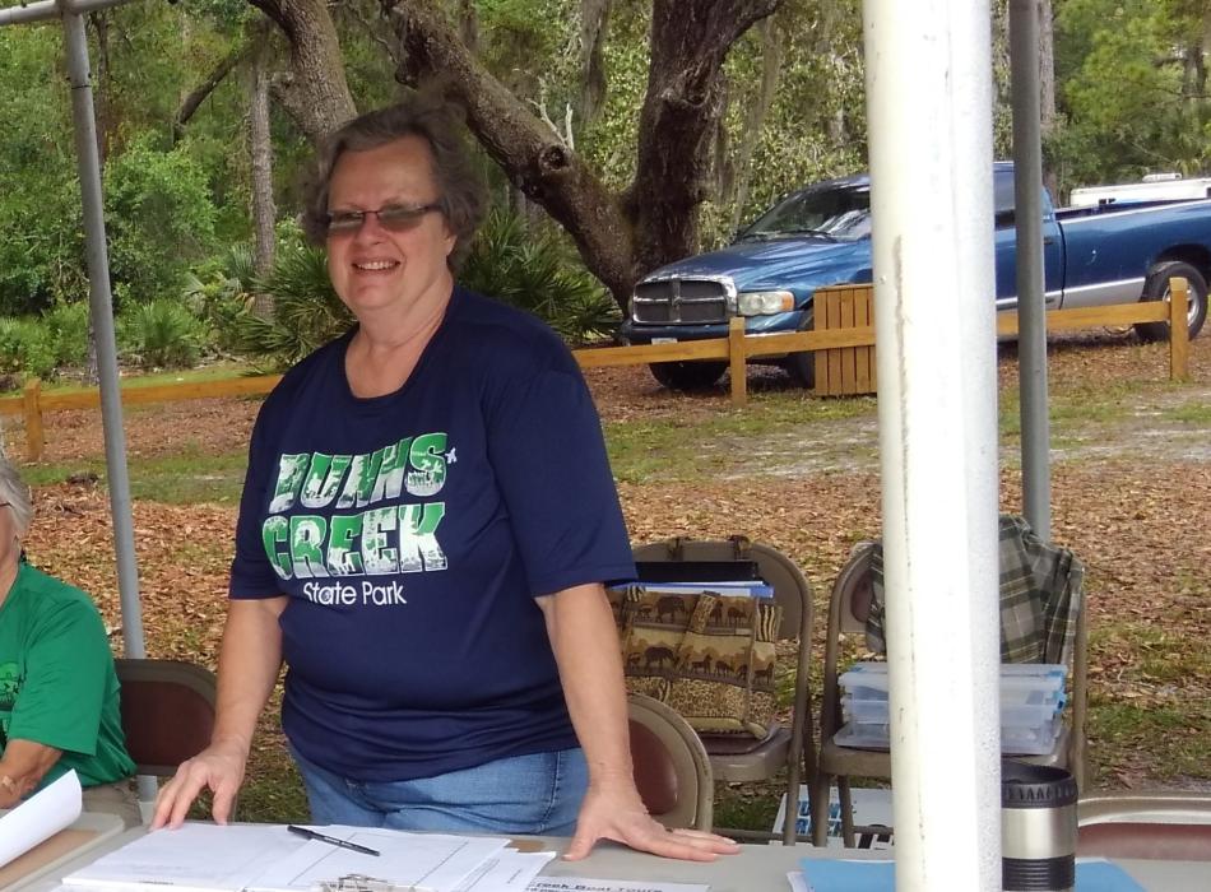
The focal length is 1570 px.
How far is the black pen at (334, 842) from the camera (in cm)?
181.2
